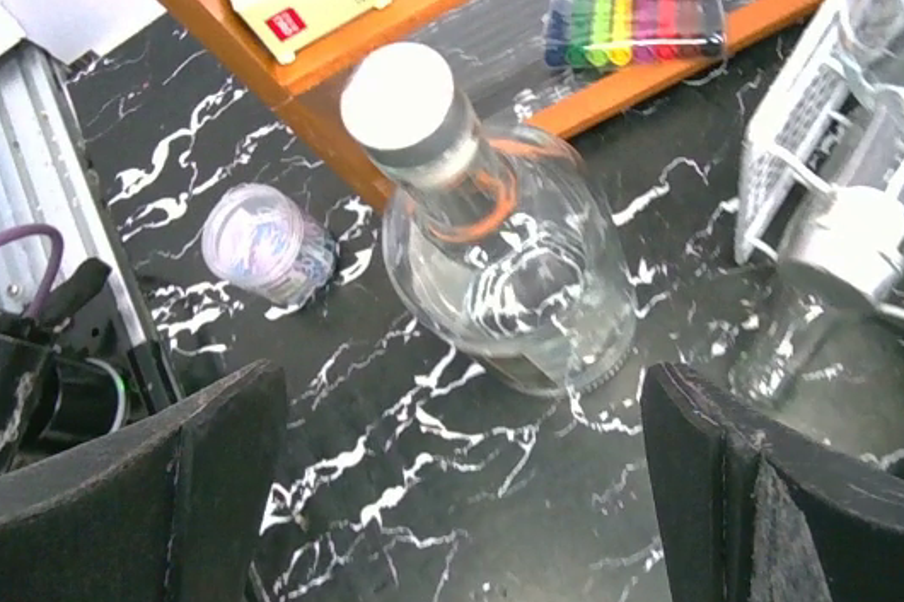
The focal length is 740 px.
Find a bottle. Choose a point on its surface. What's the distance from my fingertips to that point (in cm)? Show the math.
Where the fingertips would meet: at (465, 378), depth ~ 14.9 cm
Bottle: at (500, 236), depth ~ 25.6 cm
Forward = object depth - fingertip depth = 25.6 - 14.9 = 10.7 cm
Right of the fingertips ~ 0.7 cm
Down from the fingertips ~ -3.6 cm
Total distance = sqrt(forward**2 + right**2 + down**2) = sqrt(10.7**2 + 0.7**2 + (-3.6)**2) = 11.3 cm
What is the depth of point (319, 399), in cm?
43.6
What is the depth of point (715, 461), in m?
0.104
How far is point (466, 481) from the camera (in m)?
0.400
